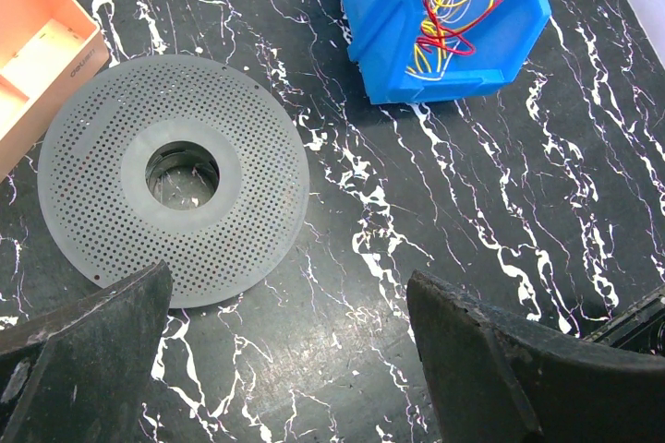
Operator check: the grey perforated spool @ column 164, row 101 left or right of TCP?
Left.
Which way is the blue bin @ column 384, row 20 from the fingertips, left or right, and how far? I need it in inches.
3.3 inches to the right.
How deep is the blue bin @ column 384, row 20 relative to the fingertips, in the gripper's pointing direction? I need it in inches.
11.0 inches.
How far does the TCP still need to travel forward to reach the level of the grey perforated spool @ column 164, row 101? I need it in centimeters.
18.9 centimeters.
